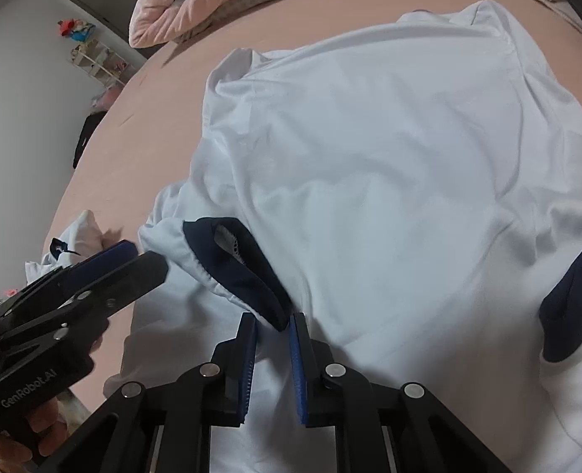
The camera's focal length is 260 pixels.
Measure the navy collar @ (242, 268) to point (387, 318), straight line. 7.1 cm
At what distance from the camera does the navy collar @ (242, 268) appear? 12.3 cm
Which one is closer to the lens, point (324, 148) or point (196, 253), in this image? point (196, 253)
